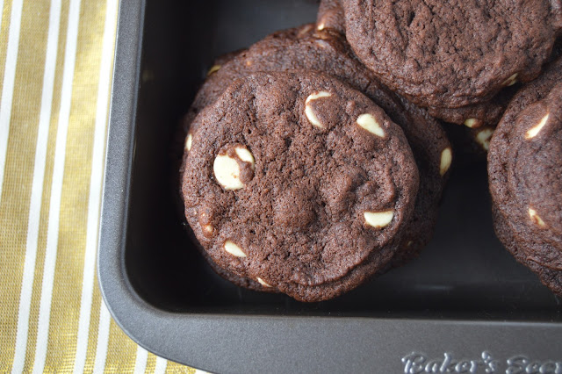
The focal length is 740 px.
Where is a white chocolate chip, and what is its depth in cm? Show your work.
Position in the image: (232, 168)
Opposite edges: (220, 184), (245, 148)
Size in the image = sqrt((245 - 220)^2 + (184 - 148)^2) = 44 px
Real size ≈ 1.3 cm
Distance from the camera = focal length * real size / size in the image = 740 * 1.3 / 44 = 21.9 cm
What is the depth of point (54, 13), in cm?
26.8
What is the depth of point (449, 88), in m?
0.221
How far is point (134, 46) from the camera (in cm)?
22.2
